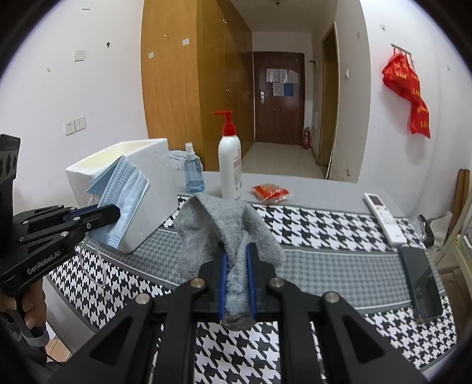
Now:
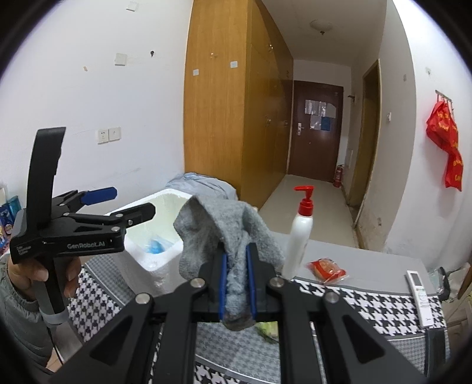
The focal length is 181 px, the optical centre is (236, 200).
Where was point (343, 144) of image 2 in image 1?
[308, 107]
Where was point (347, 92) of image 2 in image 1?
[308, 58]
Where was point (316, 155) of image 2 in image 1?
[282, 120]
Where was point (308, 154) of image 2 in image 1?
[274, 120]
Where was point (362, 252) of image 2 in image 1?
[311, 180]
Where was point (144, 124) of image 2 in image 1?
[107, 110]
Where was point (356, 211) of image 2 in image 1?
[326, 168]
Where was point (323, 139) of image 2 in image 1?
[288, 104]
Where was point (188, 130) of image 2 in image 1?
[149, 110]
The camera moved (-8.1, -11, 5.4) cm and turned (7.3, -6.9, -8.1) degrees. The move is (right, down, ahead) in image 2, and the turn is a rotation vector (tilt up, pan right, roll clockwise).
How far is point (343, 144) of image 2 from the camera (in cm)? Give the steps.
In image 1: (308, 107)
Lens distortion: too large to triangulate
Depth ≈ 302.8 cm
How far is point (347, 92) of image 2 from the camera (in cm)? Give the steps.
In image 1: (308, 58)
Lens distortion: too large to triangulate
Depth ≈ 258.4 cm
